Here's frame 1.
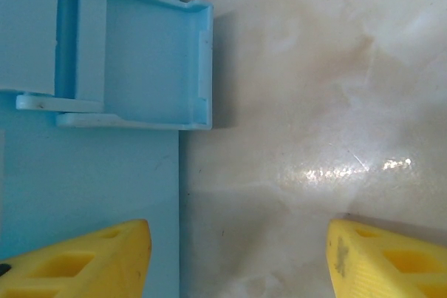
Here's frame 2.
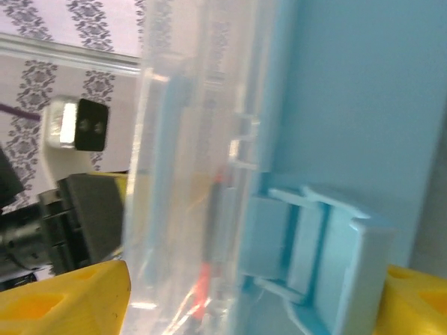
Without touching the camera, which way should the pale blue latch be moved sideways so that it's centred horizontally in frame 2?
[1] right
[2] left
2

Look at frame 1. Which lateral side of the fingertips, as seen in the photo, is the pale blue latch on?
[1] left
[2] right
1

